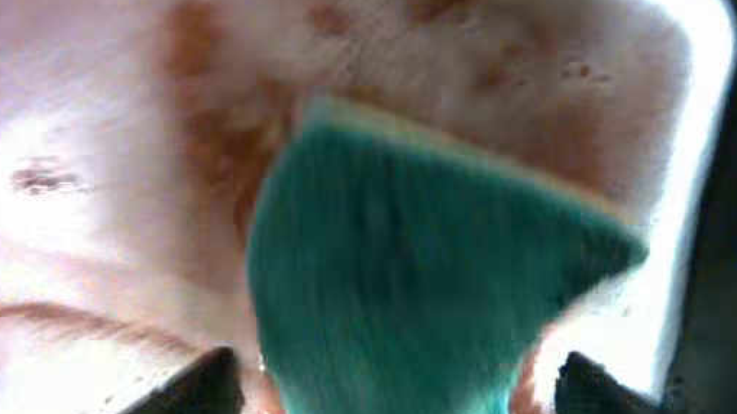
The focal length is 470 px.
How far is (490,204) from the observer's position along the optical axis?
0.337 ft

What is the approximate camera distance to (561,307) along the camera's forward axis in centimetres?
10.7

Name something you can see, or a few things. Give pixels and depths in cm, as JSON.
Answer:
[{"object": "grey metal tray", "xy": [627, 48], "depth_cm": 9.8}, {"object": "green sponge", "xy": [424, 280], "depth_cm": 10.4}]

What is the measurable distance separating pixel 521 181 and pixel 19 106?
0.106 metres

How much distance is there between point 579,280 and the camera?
0.346 ft

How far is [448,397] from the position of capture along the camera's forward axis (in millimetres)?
109

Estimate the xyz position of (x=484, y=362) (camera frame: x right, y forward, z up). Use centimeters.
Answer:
(2.7, 10.8, -3.6)

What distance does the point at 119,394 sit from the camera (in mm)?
112

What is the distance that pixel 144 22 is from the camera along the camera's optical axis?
0.320ft

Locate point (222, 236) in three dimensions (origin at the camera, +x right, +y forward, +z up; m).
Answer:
(-0.032, 0.106, -0.007)

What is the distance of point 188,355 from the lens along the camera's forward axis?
110 mm

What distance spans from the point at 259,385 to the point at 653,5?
122 mm

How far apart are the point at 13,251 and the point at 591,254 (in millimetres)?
127

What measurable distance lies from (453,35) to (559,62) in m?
0.024

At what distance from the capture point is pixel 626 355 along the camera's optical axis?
10.9 centimetres
